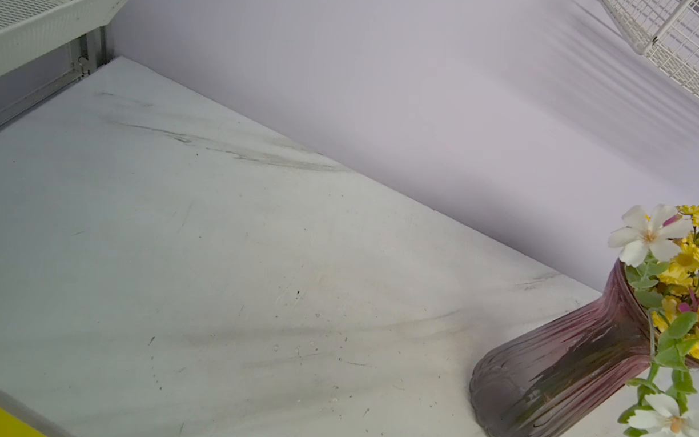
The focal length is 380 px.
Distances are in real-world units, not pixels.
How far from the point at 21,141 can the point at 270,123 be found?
10.14 inches

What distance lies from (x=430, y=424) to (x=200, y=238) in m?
0.293

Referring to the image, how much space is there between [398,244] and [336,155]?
16.3cm

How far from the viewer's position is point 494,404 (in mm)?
373

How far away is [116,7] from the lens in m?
0.340

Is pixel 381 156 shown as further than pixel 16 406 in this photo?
Yes

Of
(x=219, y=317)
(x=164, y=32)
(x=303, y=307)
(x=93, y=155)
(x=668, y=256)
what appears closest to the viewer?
(x=668, y=256)

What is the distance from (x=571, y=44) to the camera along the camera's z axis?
1.410 feet

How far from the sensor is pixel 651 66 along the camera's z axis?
419 mm

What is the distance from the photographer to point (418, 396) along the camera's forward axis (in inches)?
15.15

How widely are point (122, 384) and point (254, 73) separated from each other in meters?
0.379

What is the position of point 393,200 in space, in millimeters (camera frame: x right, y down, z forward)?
(69, -24, 575)

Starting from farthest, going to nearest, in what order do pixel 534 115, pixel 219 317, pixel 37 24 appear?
pixel 534 115 > pixel 219 317 > pixel 37 24

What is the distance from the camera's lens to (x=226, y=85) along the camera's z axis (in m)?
0.572

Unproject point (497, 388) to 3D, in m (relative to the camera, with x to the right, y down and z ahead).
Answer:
(0.157, 0.169, 0.375)

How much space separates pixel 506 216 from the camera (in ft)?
1.924

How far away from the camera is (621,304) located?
0.830 ft

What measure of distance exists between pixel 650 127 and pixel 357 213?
1.336ft

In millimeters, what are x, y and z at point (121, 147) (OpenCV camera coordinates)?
(-234, -67, 467)

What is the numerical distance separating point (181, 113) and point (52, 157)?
14.3 cm

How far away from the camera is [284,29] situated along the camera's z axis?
0.510 metres

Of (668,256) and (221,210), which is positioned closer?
(668,256)

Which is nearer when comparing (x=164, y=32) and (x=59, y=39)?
(x=59, y=39)
